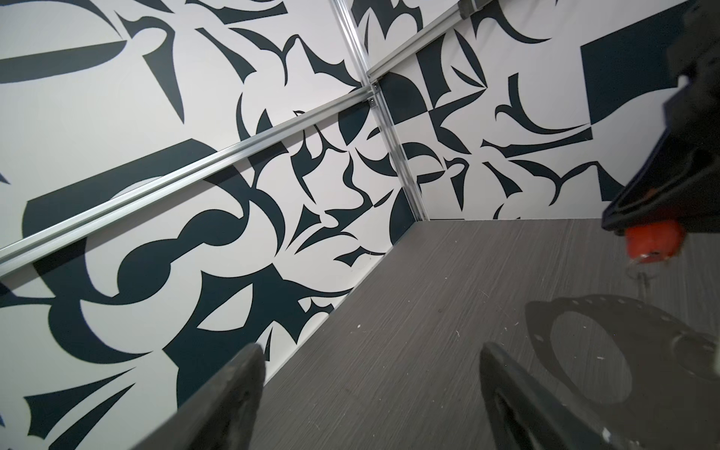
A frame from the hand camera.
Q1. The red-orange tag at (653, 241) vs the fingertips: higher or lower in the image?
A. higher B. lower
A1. A.

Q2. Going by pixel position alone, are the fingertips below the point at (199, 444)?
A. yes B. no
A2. B.

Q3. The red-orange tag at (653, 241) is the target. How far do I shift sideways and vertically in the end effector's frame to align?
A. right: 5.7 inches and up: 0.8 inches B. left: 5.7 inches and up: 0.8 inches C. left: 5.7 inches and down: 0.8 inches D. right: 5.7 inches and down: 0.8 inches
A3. A.

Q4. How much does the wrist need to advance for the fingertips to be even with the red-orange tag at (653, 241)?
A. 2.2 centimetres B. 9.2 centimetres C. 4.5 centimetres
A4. C.

